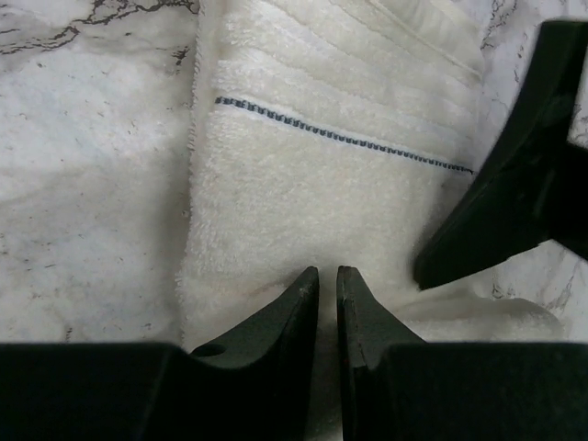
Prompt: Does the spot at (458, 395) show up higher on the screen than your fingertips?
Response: No.

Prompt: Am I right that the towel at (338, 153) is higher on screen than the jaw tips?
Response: Yes.

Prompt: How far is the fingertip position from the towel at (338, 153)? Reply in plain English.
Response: The Euclidean distance from the gripper fingertips to the towel at (338, 153) is 47 mm.

